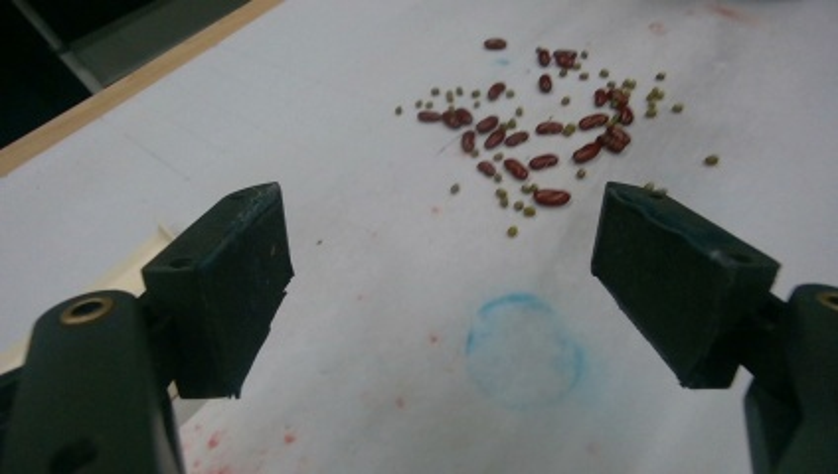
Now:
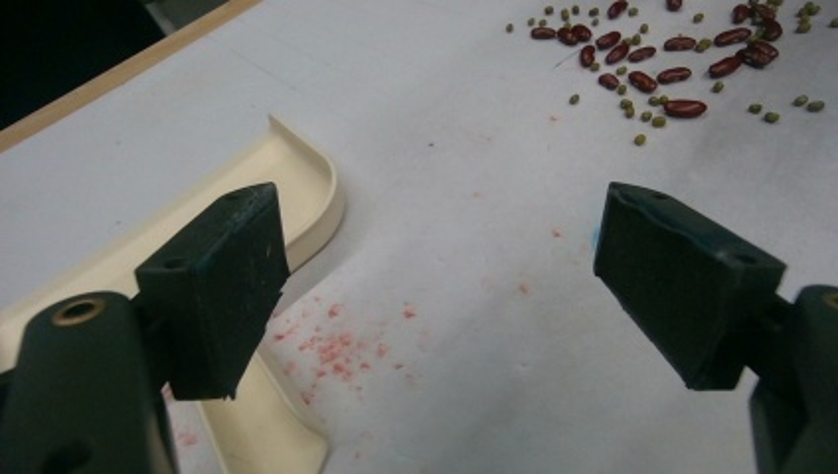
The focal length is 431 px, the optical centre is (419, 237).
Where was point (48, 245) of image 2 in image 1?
out of view
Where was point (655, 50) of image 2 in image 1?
[528, 134]
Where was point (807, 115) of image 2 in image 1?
hidden
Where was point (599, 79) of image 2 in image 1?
[478, 167]
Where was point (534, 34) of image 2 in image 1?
[421, 117]
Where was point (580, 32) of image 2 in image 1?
[462, 116]
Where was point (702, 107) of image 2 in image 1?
[567, 196]
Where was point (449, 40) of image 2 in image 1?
[342, 124]
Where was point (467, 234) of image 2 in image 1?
[350, 342]
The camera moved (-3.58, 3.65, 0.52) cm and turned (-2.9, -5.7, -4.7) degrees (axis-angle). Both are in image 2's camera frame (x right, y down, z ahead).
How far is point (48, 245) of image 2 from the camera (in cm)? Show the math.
Match in image 1: out of view, so can't triangulate
Depth ≈ 24.7 cm
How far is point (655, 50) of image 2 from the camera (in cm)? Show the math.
Match in image 1: (528, 134)
Lens distortion: small
Corrected for the turn = (528, 134) rotated by (2.9, 5.7, 4.7) degrees = (586, 118)
Disparity in x = 586 − 655 = -69 px
Pixels from centre = 586 − 419 = 167 px
Depth = (focal length × move right − pixels from centre × move ahead) ÷ disparity = (431 × (-3.58) − 167 × 0.52) ÷ (-69) = (-1542.98 − 86.84) ÷ (-69) = -1629.82 ÷ (-69) = 23.6 cm
